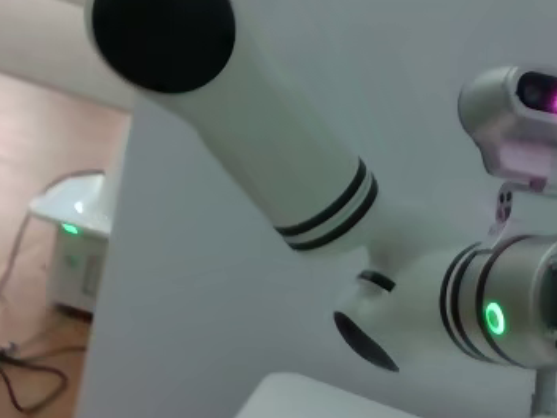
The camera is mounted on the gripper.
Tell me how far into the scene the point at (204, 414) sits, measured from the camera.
about 32.2 in

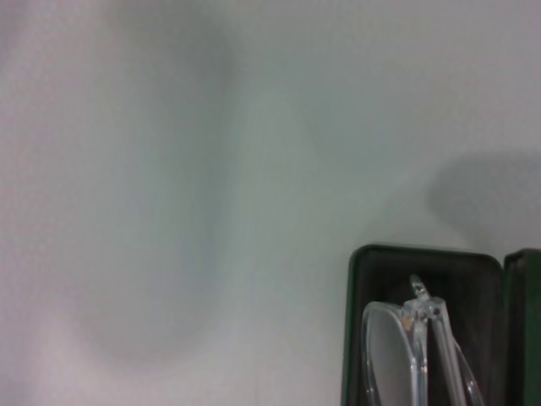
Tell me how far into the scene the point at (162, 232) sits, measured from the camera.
about 9.6 in

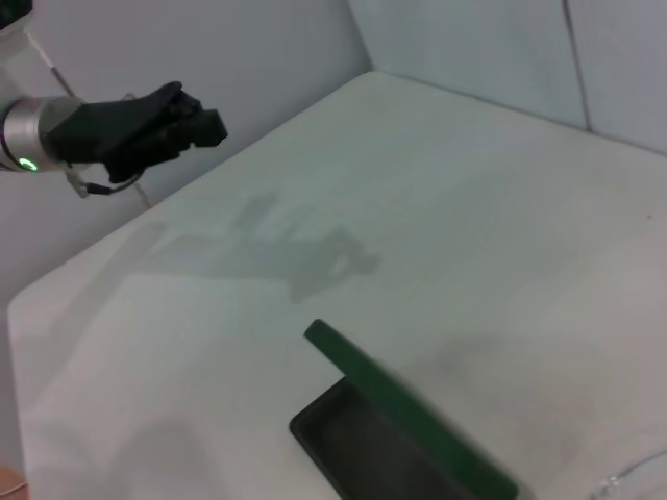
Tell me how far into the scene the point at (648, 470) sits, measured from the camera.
about 14.1 in

